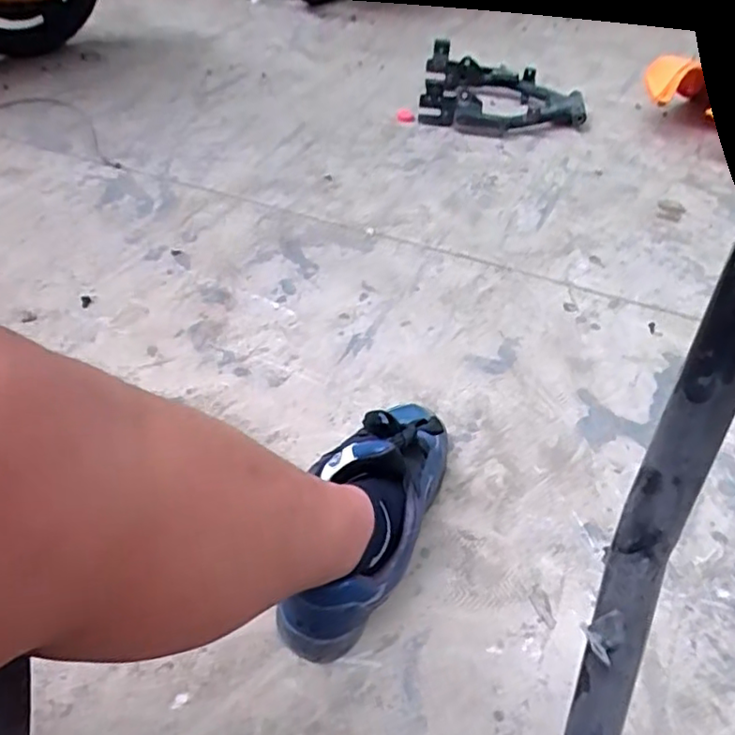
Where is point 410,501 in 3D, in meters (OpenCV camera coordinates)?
(0.036, 0.112, 0.524)

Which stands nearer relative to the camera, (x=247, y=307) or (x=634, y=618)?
(x=634, y=618)

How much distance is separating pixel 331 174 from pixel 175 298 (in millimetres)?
452

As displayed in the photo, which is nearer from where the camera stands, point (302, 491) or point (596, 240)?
point (302, 491)

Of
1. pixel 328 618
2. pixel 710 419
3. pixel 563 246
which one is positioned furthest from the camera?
pixel 563 246

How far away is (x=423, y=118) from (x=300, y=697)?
1156 mm

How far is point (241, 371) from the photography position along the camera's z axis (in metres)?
0.761

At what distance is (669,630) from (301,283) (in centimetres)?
61.3

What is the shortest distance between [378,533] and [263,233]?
62.2cm

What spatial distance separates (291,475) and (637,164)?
1.144m

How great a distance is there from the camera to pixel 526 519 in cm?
64.3

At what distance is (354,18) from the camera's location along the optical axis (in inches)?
77.10

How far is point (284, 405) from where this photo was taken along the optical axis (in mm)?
727

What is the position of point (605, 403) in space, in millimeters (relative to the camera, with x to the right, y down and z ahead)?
(291, 44, 763)

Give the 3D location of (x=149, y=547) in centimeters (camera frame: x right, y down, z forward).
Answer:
(-8.0, 6.6, 22.9)

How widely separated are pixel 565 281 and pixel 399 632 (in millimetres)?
595

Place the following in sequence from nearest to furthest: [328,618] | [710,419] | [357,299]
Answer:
[710,419], [328,618], [357,299]

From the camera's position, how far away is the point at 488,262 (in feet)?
3.185

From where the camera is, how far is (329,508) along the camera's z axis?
0.405 m

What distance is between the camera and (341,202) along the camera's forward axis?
1.088 m

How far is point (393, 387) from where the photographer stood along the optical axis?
0.760 meters

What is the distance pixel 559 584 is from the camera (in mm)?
596
